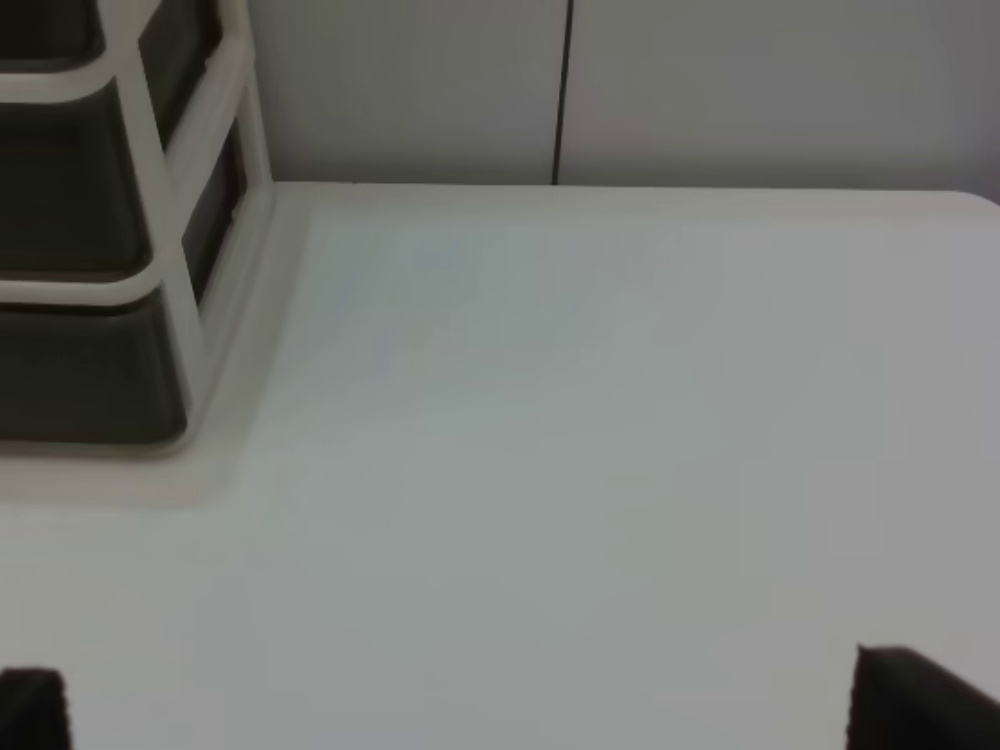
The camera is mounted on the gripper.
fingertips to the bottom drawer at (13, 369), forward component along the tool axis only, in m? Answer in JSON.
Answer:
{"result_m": 0.334}
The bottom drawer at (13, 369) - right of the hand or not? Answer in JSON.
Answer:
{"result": false}
